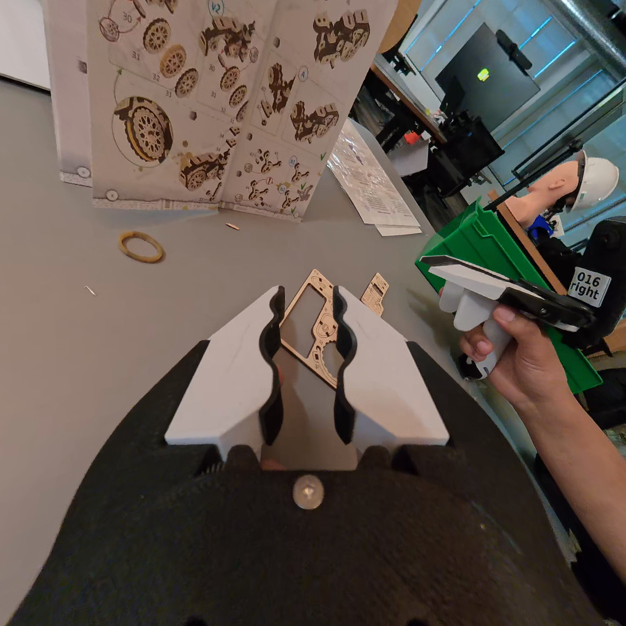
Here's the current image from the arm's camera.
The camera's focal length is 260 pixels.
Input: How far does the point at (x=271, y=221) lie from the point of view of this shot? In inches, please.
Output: 9.2 in
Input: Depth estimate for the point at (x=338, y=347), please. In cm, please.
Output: 11.1 cm
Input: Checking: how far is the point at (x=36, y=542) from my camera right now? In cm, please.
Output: 8.3 cm
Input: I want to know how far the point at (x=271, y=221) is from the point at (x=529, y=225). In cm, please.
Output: 171.1 cm
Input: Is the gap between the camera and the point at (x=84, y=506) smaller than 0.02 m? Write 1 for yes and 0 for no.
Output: 0
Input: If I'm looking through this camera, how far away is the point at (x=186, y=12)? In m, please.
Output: 0.113 m
